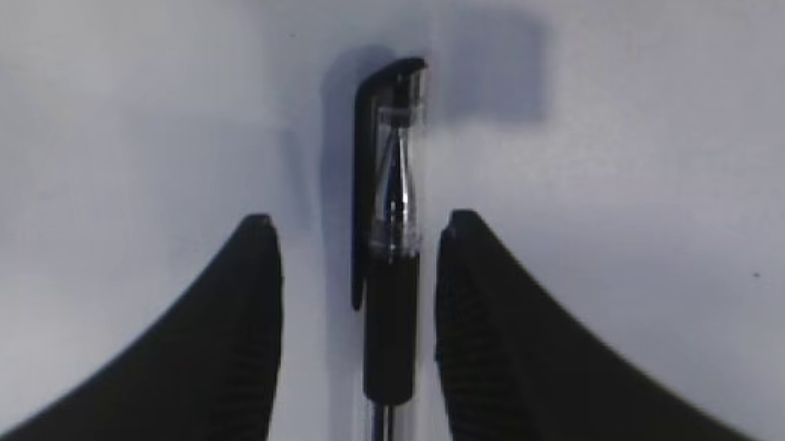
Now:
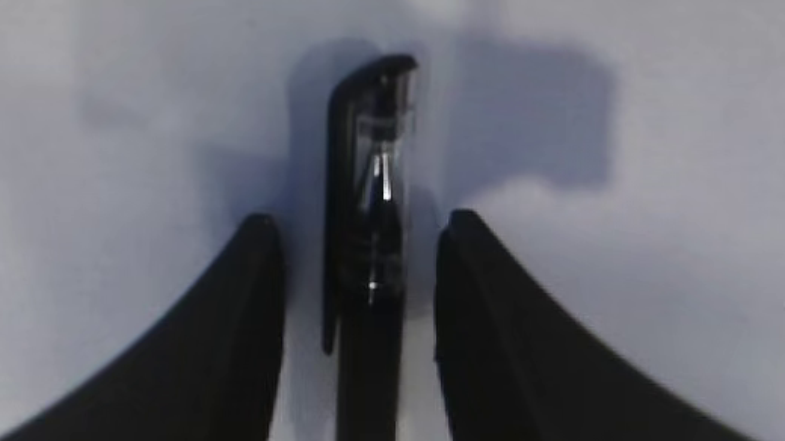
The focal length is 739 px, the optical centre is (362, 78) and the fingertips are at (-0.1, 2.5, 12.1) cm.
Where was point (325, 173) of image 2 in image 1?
[353, 156]
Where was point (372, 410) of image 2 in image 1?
[393, 355]
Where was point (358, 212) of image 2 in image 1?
[380, 187]
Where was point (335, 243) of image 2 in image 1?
[361, 213]
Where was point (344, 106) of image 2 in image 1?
[368, 100]
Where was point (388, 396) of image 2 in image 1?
[408, 345]
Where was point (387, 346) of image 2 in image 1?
[405, 301]
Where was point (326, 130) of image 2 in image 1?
[354, 120]
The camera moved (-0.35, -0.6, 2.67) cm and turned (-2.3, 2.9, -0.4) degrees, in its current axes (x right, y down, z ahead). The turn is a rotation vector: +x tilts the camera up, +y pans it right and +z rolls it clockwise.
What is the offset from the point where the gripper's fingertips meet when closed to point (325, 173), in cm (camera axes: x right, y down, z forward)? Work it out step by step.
Same point in image 1: (353, 156)
Lens distortion: small
Corrected for the turn = (353, 156) rotated by (2.3, -2.9, 0.4) degrees = (315, 126)
Disparity in y = 126 - 173 = -47 px
Pixels from centre = 126 - 78 = 48 px
Depth = (focal length * move down - pixels from centre * move ahead) / disparity = (739 * (-0.6) - 48 * 2.67) / (-47) = (-443.4 - 128.16) / (-47) = -571.56 / (-47) = 12.2 cm
Right of the camera = (x - centre x) * depth / focal length = (325 - 362) * 12.2 / 739 = -0.6 cm
Down from the camera = (y - centre y) * depth / focal length = (173 - 78) * 12.2 / 739 = 1.6 cm
From the fingertips = (right, down, depth) - fingertips = (-0.6, 1.6, 12.2) - (-0.1, 2.5, 12.1) = (-0.5, -0.9, 0.1) cm
Is that point where the fingertips would close? yes
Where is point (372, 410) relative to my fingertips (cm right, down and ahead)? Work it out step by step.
Same point in image 1: (393, 355)
Lens distortion: small
Corrected for the turn = (393, 355) rotated by (2.3, -2.9, 0.4) degrees = (354, 322)
Disparity in y = 322 - 410 = -88 px
Pixels from centre = 322 - 78 = 244 px
Depth = (focal length * move down - pixels from centre * move ahead) / disparity = (739 * (-0.6) - 244 * 2.67) / (-88) = (-443.4 - 651.48) / (-88) = -1094.88 / (-88) = 12.4 cm
Right of the camera = (x - centre x) * depth / focal length = (372 - 362) * 12.4 / 739 = 0.2 cm
Down from the camera = (y - centre y) * depth / focal length = (410 - 78) * 12.4 / 739 = 5.6 cm
From the fingertips = (right, down, depth) - fingertips = (0.2, 5.6, 12.4) - (-0.1, 2.5, 12.1) = (0.3, 3.1, 0.3) cm
Is that point where the fingertips would close? no
